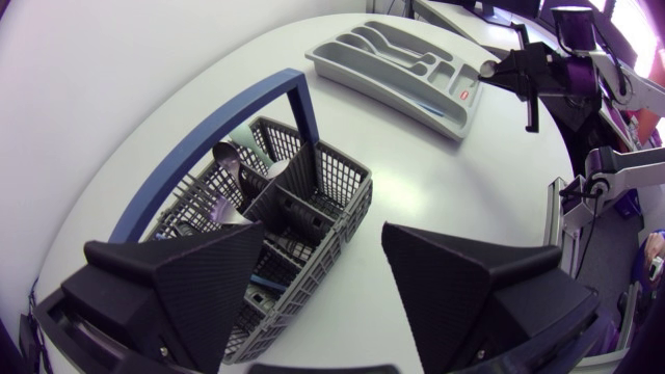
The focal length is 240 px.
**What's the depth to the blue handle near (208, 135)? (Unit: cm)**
approx. 11.9 cm

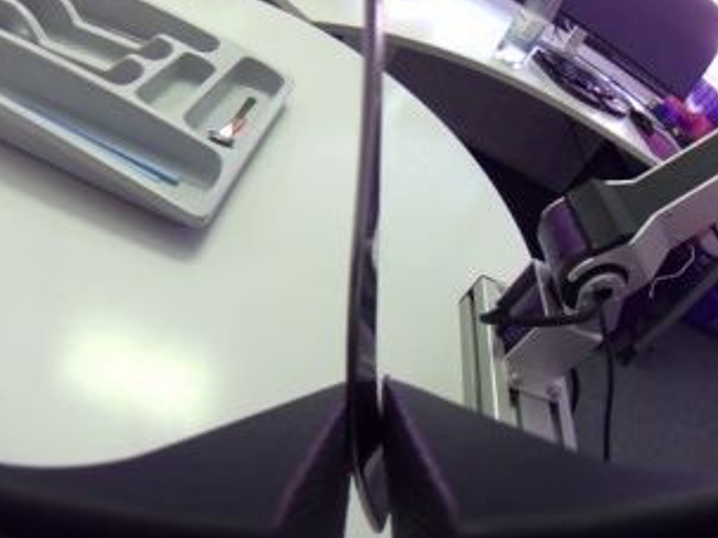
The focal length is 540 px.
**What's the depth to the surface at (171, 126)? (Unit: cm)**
approx. 42.4 cm

